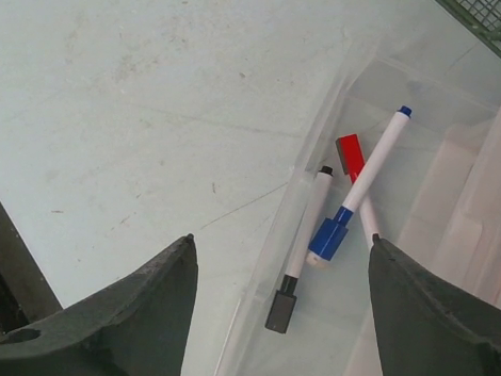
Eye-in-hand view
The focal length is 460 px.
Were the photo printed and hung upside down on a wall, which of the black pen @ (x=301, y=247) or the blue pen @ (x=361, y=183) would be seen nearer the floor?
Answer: the blue pen
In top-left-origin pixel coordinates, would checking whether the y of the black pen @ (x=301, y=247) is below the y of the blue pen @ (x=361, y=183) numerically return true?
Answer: no
